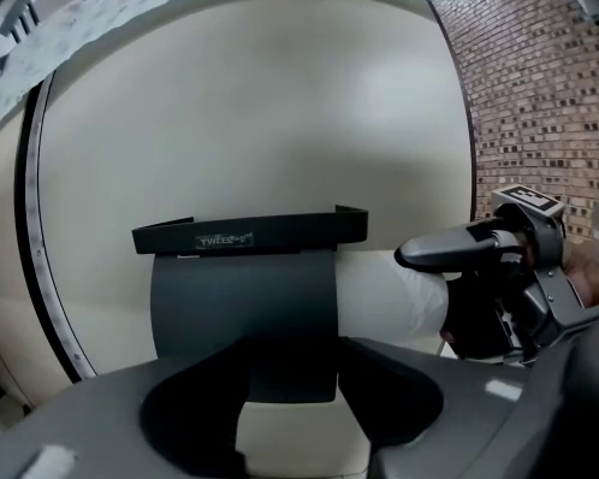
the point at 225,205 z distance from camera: 204 mm.
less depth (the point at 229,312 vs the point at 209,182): The point at 229,312.
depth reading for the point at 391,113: 195 mm.
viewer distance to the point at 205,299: 100 mm.
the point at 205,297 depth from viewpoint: 101 mm.
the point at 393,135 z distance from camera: 200 mm.
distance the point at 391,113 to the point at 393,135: 30 mm.
